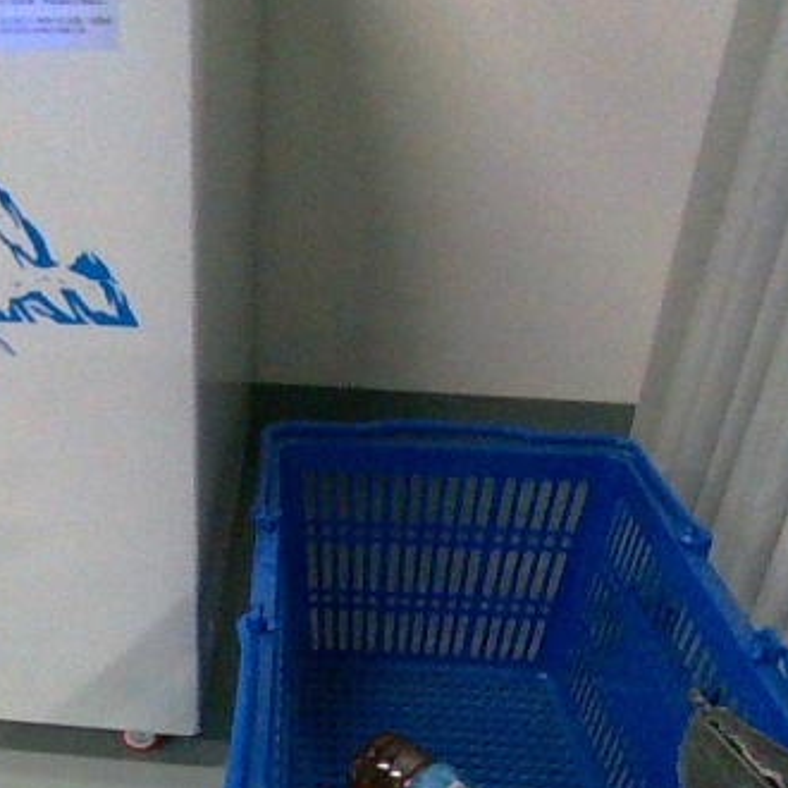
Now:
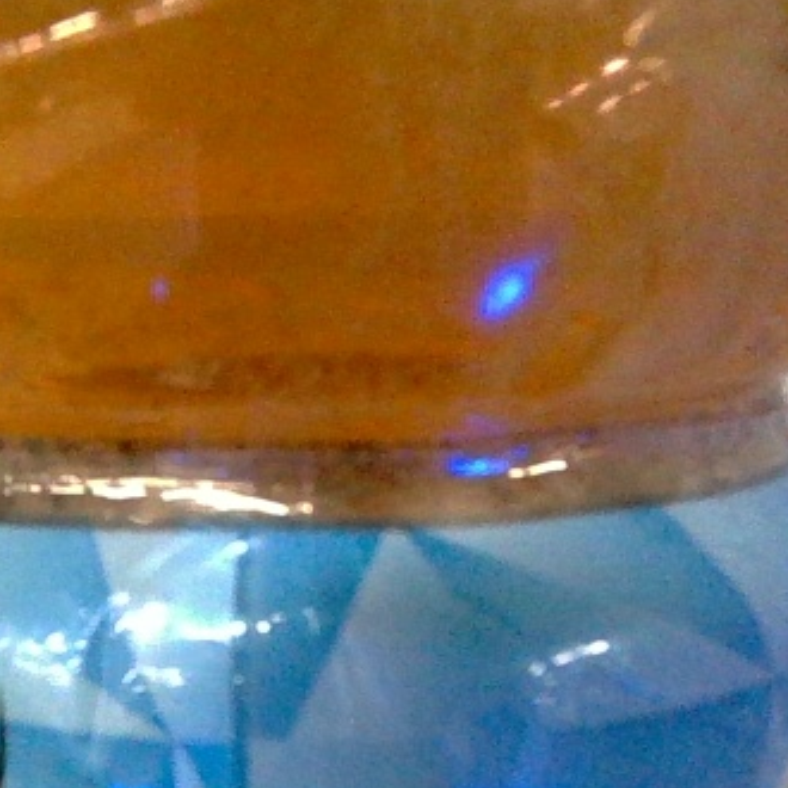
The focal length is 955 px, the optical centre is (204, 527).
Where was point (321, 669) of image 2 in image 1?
out of view
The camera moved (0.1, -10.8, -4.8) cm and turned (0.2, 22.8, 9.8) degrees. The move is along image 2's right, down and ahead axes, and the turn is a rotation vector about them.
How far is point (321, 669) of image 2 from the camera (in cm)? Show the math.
In image 1: out of view, so can't triangulate
Depth by eye: about 9.8 cm
